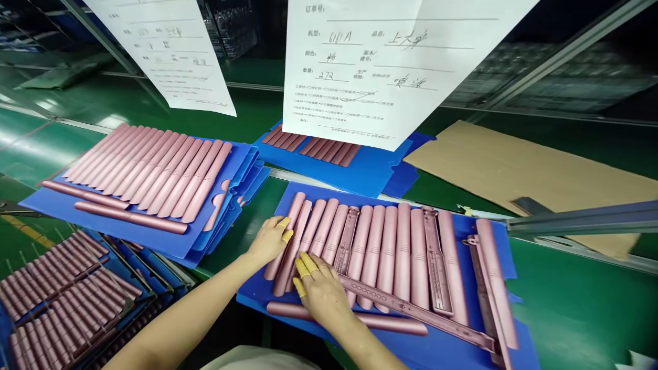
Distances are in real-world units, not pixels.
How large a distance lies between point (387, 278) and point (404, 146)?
1.758 feet

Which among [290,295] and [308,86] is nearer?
[308,86]

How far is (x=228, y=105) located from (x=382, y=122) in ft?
0.683

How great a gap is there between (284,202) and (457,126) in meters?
0.750

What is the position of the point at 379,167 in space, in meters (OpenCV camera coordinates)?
(0.147, -0.077, 0.621)

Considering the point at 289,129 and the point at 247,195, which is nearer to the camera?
the point at 289,129

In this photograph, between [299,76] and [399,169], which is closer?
[299,76]

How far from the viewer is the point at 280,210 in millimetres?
423

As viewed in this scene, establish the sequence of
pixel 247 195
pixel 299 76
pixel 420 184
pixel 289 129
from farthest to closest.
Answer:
pixel 420 184, pixel 247 195, pixel 289 129, pixel 299 76

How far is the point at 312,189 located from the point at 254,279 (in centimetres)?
32.0

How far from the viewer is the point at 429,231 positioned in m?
0.476

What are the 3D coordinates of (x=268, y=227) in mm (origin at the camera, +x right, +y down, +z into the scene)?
(-130, 122, 341)

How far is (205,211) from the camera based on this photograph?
299 mm

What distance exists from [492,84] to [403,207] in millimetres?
737

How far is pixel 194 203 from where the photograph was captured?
29.6 centimetres

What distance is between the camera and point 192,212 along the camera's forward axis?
0.288 m

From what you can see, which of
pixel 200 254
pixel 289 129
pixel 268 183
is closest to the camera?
pixel 289 129

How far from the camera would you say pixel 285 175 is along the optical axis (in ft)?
1.777

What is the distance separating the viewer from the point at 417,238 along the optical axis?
456mm

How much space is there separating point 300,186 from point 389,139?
0.304m

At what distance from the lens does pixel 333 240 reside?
411 millimetres

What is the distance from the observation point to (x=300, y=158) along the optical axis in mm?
589

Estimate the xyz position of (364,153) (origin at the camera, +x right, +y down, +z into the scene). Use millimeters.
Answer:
(110, -145, 638)
